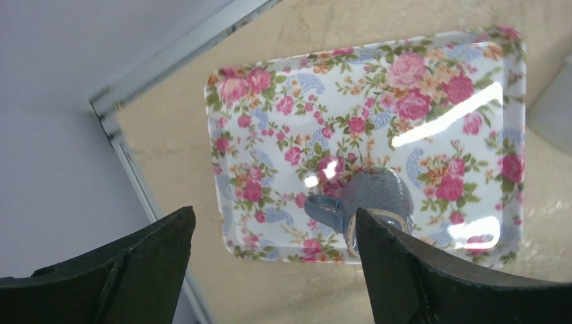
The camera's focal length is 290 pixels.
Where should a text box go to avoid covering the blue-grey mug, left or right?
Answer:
Left.
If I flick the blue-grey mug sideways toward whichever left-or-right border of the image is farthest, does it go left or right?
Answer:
Left.
